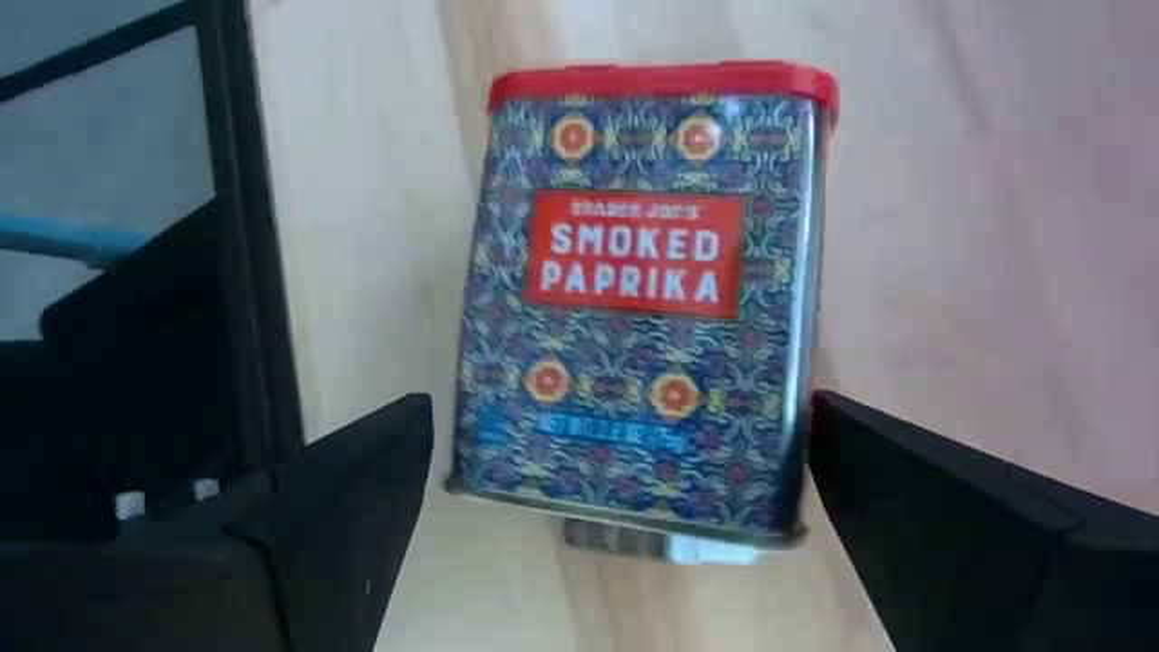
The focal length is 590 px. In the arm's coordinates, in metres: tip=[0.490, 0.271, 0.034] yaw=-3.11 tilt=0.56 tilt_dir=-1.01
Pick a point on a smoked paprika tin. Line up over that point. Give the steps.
Smoked paprika tin: pixel (647, 299)
Going straight down, the gripper lands at: (634, 422)
Gap right in the image ≈ 0.005 m
Gap up in the image ≈ 0.021 m
Image right, in the arm's axes = (cos(yaw), sin(yaw)) = (cos(-3.11), sin(-3.11)) = (-1.000, -0.032)
Image up, in the arm's axes = (-sin(yaw), cos(yaw)) = (0.032, -1.000)
Move = gap right × image right + gap up × image up = 0.005 × (-1.000, -0.032) + 0.021 × (0.032, -1.000) = (-0.004, -0.021) m
Target = tip + move = (0.490, 0.271) + (-0.004, -0.021) = (0.486, 0.250) m
Distance to move = √((-0.004)² + (-0.021)²) = 0.021 m
Lined up before the move (within 0.02 m)? 0.021 ≥ 0.02, so no
